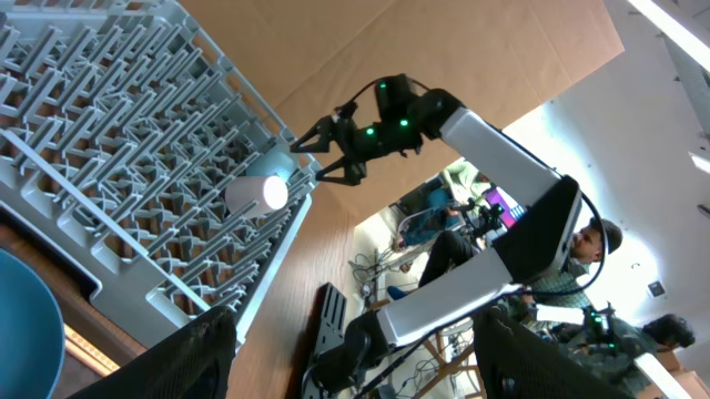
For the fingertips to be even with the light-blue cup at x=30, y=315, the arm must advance 16.4cm.
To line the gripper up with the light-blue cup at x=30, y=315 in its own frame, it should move 28.5cm left and 15.6cm down.
